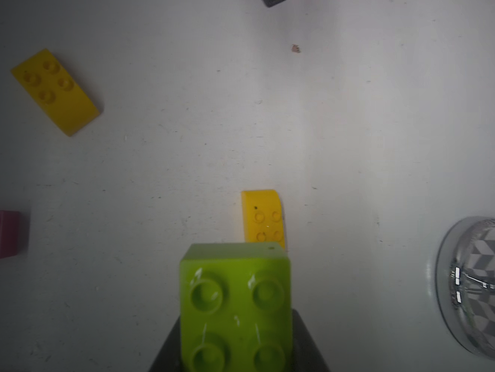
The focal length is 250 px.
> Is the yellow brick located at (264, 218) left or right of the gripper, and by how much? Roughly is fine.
4 cm right.
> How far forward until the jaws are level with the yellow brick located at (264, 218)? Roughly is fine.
12 cm.
